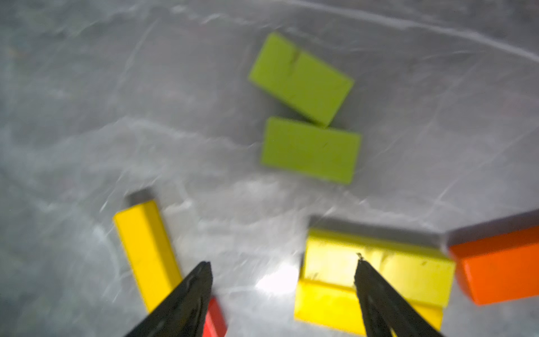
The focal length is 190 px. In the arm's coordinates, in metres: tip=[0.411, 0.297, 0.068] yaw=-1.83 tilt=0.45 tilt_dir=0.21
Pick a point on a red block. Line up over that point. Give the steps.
Red block: at (214, 324)
Where the gripper would land: (290, 232)
Offset right in the image ≈ -0.058 m
Offset up in the image ≈ -0.070 m
Image right, in the arm's axes = (cos(yaw), sin(yaw)) = (cos(-1.83), sin(-1.83)) = (-0.256, -0.967)
Image up, in the arm's axes = (-sin(yaw), cos(yaw)) = (0.967, -0.256)
Move = offset right * image right + offset up * image up = -0.058 * (-0.256, -0.967) + (-0.070) * (0.967, -0.256) = (-0.053, 0.074) m
Goal = tip + move = (0.411, 0.297) + (-0.053, 0.074) = (0.358, 0.371) m
Distance to move = sqrt((-0.053)^2 + 0.074^2) = 0.091 m
Lined up to begin with (within 0.02 m)? 0.091 >= 0.02, so no
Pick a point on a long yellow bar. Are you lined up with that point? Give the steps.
Long yellow bar: at (326, 304)
Where the gripper would land: (290, 232)
Offset right in the image ≈ 0.027 m
Offset up in the image ≈ -0.040 m
Image right, in the arm's axes = (cos(yaw), sin(yaw)) = (cos(-1.83), sin(-1.83)) = (-0.256, -0.967)
Image up, in the arm's axes = (-sin(yaw), cos(yaw)) = (0.967, -0.256)
Move = offset right * image right + offset up * image up = 0.027 * (-0.256, -0.967) + (-0.040) * (0.967, -0.256) = (-0.046, -0.016) m
Goal = tip + move = (0.411, 0.297) + (-0.046, -0.016) = (0.365, 0.281) m
Distance to move = sqrt((-0.046)^2 + (-0.016)^2) = 0.049 m
Lined up (within 0.02 m)? 0.049 >= 0.02, so no
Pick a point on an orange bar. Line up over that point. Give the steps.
Orange bar: at (497, 261)
Where the gripper would land: (290, 232)
Offset right in the image ≈ 0.123 m
Offset up in the image ≈ -0.002 m
Image right, in the arm's axes = (cos(yaw), sin(yaw)) = (cos(-1.83), sin(-1.83)) = (-0.256, -0.967)
Image up, in the arm's axes = (-sin(yaw), cos(yaw)) = (0.967, -0.256)
Move = offset right * image right + offset up * image up = 0.123 * (-0.256, -0.967) + (-0.002) * (0.967, -0.256) = (-0.033, -0.118) m
Goal = tip + move = (0.411, 0.297) + (-0.033, -0.118) = (0.378, 0.179) m
Distance to move = sqrt((-0.033)^2 + (-0.118)^2) = 0.123 m
Lined up to begin with (within 0.02 m)? 0.123 >= 0.02, so no
